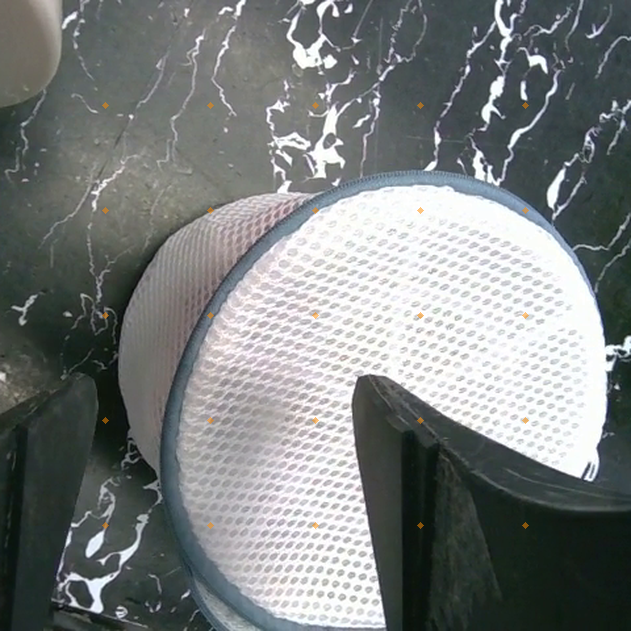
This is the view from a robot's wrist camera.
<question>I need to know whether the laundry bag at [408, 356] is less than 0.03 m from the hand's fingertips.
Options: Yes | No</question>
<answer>No</answer>
